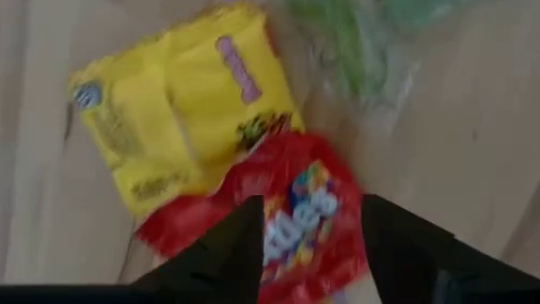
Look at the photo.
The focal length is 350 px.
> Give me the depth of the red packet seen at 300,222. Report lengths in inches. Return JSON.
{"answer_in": 5}
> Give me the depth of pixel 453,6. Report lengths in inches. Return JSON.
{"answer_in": 4}
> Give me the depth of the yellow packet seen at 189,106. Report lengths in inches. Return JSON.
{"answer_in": 5}
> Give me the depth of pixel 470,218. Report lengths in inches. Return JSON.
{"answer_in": 5}
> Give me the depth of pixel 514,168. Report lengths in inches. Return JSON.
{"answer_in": 5}
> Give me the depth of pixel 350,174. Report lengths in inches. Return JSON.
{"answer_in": 5}
